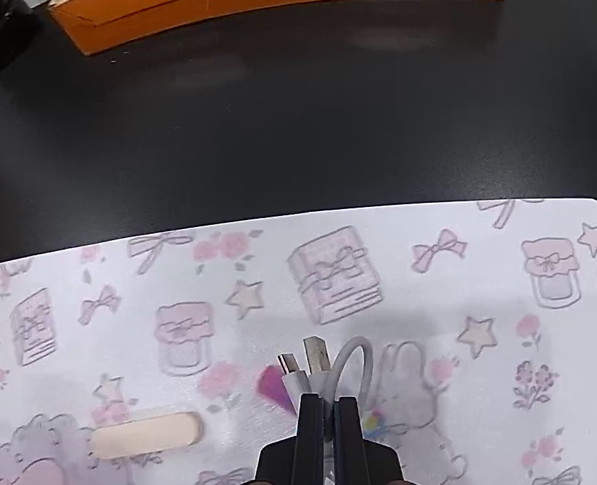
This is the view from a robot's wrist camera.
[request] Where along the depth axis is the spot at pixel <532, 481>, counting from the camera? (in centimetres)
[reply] roughly 15.2cm
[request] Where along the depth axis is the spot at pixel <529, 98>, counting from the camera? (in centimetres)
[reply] roughly 22.6cm
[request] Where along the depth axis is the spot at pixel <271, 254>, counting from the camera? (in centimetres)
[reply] roughly 21.2cm
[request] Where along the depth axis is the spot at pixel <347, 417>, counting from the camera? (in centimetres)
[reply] roughly 10.7cm
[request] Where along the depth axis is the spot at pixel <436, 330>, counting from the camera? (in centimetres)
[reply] roughly 18.6cm
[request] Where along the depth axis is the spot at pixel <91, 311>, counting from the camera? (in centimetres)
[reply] roughly 21.8cm
